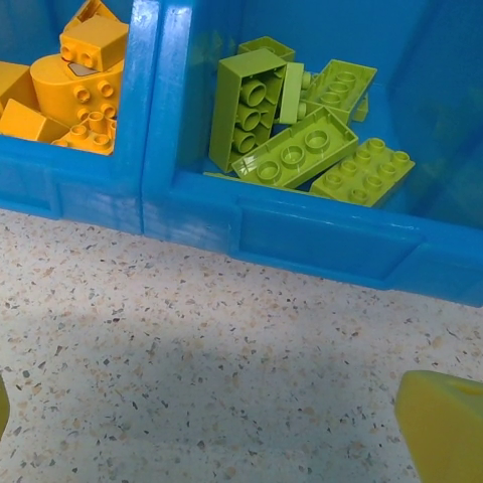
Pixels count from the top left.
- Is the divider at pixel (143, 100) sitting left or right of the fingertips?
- left
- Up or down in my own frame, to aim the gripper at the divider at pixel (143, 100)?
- up
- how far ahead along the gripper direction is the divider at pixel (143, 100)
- 8.8cm
